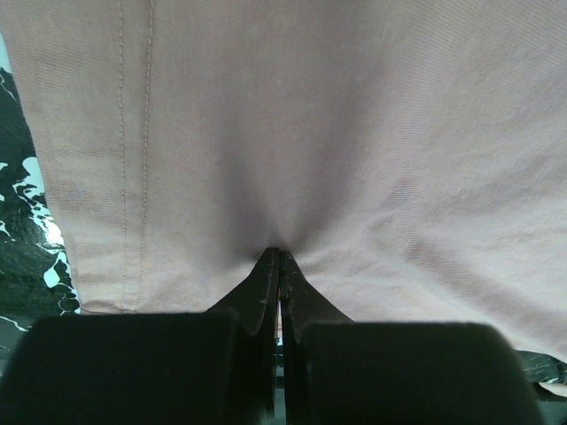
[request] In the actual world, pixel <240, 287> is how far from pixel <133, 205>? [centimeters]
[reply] 5 cm
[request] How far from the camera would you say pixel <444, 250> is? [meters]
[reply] 0.14 m
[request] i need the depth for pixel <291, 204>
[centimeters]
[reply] 13 cm
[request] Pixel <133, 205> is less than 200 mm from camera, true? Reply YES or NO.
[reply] YES
